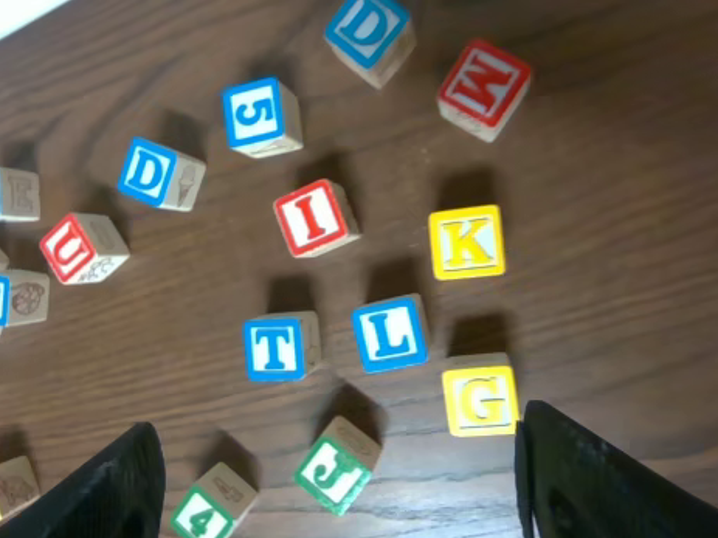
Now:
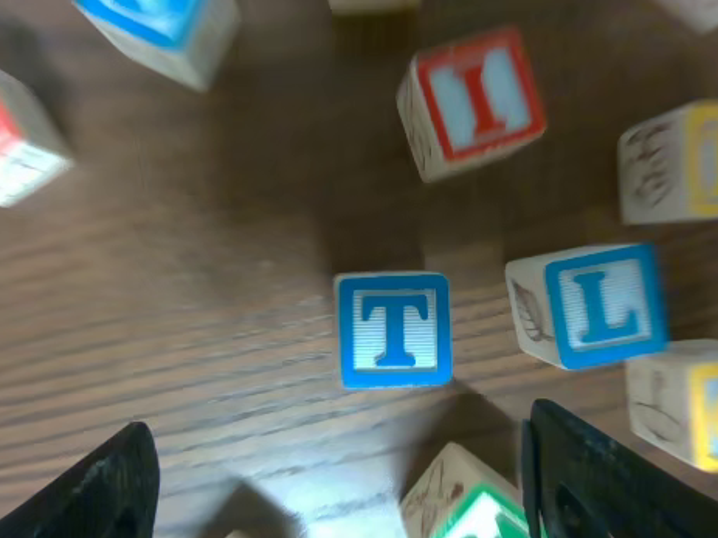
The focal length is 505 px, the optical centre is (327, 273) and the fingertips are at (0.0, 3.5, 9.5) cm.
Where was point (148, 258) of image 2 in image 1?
[169, 307]
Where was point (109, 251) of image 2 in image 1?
[151, 303]
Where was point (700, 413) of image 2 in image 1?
[452, 400]
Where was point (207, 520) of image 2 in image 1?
[206, 455]
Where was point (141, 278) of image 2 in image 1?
[168, 318]
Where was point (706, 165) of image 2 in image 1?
[445, 247]
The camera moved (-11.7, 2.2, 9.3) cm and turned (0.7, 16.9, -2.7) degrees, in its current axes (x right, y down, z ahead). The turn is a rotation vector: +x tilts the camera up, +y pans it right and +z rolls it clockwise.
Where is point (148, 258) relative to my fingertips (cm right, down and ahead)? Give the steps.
Match in image 1: (169, 307)
Lens distortion: small
With the camera's turn undone = (169, 307) rotated by (-0.7, -16.9, 2.7) degrees = (-19, 306)
Disparity in x = -19 - 148 = -167 px
Pixels from centre = -19 - 327 = -346 px
Depth = (focal length × move right - pixels from centre × move ahead) / disparity = (505 × (-11.7) - (-346) × 9.3) / (-167) = (-5908.5 - (-3217.8)) / (-167) = -2690.7 / (-167) = 16.1 cm
Right of the camera = (x - centre x) × depth / focal length = (148 - 327) × 16.1 / 505 = -5.7 cm
Down from the camera = (y - centre y) × depth / focal length = (258 - 273) × 16.1 / 505 = -0.5 cm
Offset = (right, down, depth) - fingertips = (-5.7, -0.5, 16.1) - (0.0, 3.5, 9.5) = (-5.7, -4.0, 6.6) cm
Would closing now pinch that exact spot? no
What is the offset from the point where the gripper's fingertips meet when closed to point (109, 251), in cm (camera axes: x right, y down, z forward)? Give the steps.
Match in image 1: (151, 303)
Lens distortion: small
With the camera's turn undone = (151, 303) rotated by (-0.7, -16.9, 2.7) degrees = (-43, 301)
Disparity in x = -43 - 109 = -152 px
Pixels from centre = -43 - 327 = -370 px
Depth = (focal length × move right - pixels from centre × move ahead) / disparity = (505 × (-11.7) - (-370) × 9.3) / (-152) = (-5908.5 - (-3441)) / (-152) = -2467.5 / (-152) = 16.2 cm
Right of the camera = (x - centre x) × depth / focal length = (109 - 327) × 16.2 / 505 = -7.0 cm
Down from the camera = (y - centre y) × depth / focal length = (251 - 273) × 16.2 / 505 = -0.7 cm
Offset = (right, down, depth) - fingertips = (-7.0, -0.7, 16.2) - (0.0, 3.5, 9.5) = (-7.0, -4.2, 6.7) cm
Would closing now pinch that exact spot? no
